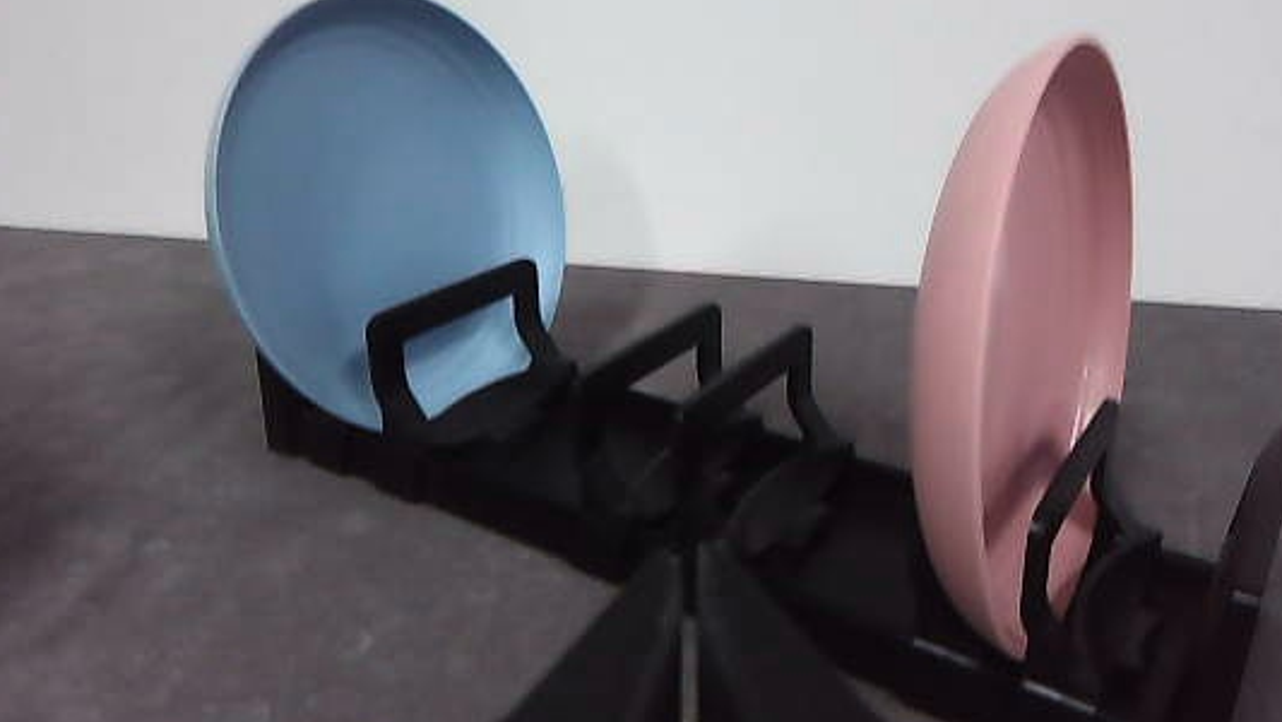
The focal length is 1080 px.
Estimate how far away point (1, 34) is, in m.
0.772
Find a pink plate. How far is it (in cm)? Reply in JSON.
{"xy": [1013, 330], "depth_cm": 38.5}
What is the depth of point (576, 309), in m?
0.678
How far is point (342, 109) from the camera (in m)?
0.484
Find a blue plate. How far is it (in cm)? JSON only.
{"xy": [388, 193], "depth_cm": 50.7}
